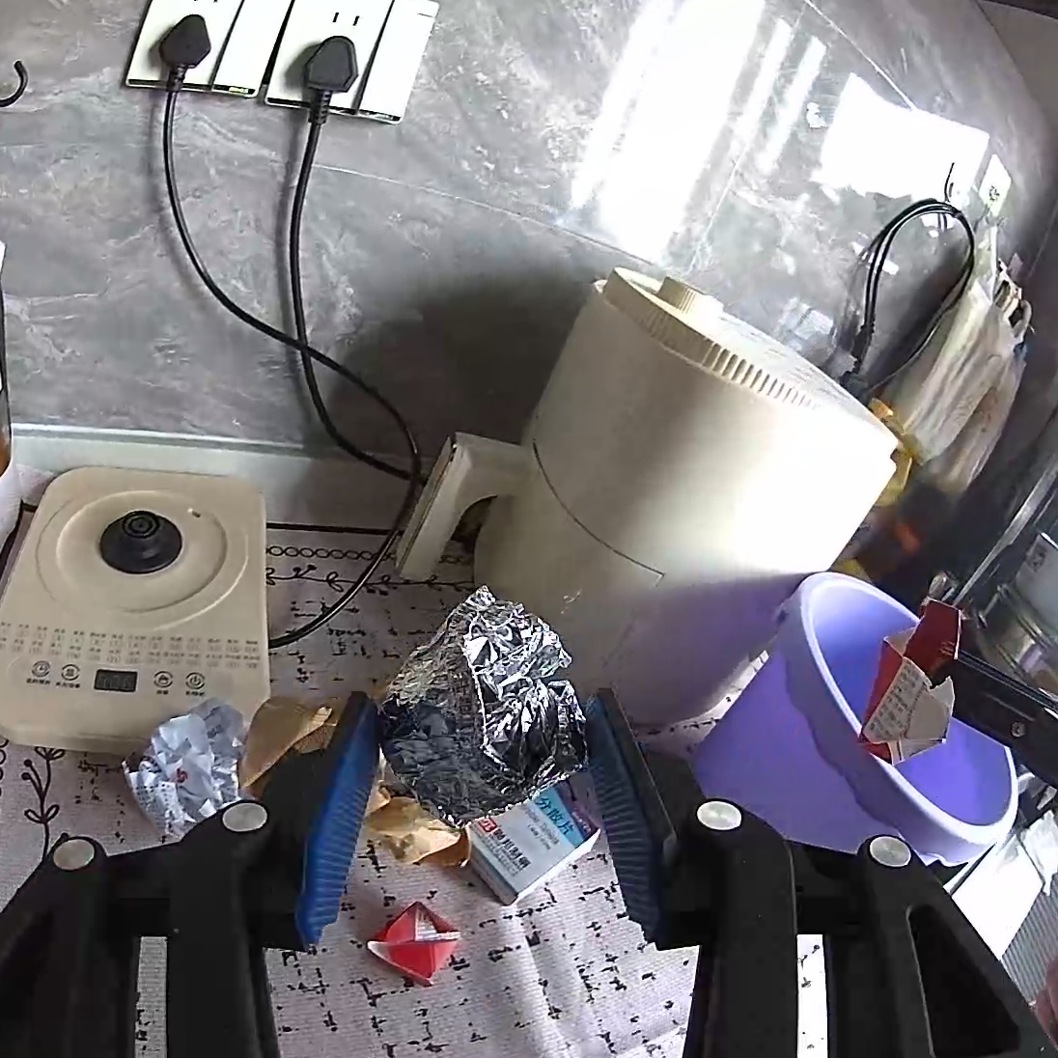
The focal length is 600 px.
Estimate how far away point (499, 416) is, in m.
0.475
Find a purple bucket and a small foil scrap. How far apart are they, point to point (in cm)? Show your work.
Purple bucket: pixel (787, 755), depth ≈ 25.2 cm
Small foil scrap: pixel (481, 711), depth ≈ 10.2 cm
Difference across the image ≈ 16.7 cm
Depth difference = 25.2 - 10.2 = 15.0 cm
Straight-line distance = √(difference across the image² + depth difference²) = √(16.7² + 15.0²) = 22.4 cm
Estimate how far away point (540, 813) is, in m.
0.295
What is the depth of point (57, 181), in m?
0.245
